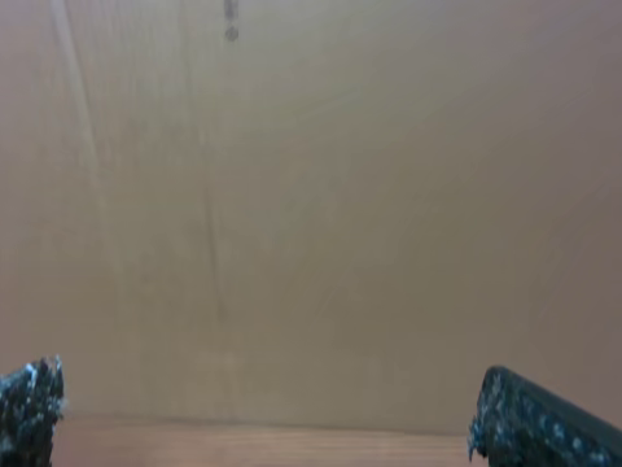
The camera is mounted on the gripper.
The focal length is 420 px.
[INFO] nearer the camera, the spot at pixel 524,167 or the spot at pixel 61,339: spot at pixel 524,167
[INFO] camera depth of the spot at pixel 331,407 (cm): 58
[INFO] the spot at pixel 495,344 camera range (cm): 52
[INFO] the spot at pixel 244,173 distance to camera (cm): 48
